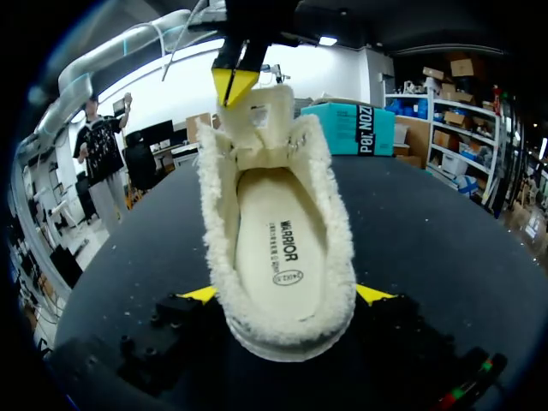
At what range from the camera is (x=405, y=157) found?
5.316 feet

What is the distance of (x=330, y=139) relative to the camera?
43.5cm

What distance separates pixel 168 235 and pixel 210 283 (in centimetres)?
10.4

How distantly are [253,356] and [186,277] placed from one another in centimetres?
8.6

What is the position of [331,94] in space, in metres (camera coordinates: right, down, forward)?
(0.910, -2.453, 2.845)

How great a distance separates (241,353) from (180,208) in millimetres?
232

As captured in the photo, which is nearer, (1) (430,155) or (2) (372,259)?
(2) (372,259)

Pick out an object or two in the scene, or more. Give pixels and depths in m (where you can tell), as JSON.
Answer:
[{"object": "tongue", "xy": [261, 121]}, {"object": "insole", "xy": [279, 247], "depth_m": 0.111}]

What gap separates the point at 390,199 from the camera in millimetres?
224

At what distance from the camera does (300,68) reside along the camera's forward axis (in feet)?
8.158

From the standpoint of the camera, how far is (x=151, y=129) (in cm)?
196.3

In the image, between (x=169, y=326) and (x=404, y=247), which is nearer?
(x=169, y=326)

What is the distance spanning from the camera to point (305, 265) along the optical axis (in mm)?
100

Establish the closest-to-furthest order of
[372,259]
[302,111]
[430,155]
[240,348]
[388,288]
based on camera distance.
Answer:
[240,348] < [388,288] < [372,259] < [302,111] < [430,155]

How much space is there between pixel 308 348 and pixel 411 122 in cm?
270.6

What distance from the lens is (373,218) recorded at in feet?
0.607

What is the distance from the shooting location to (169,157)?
2.240 m

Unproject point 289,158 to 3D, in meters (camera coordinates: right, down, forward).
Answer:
(0.004, -0.055, 0.157)
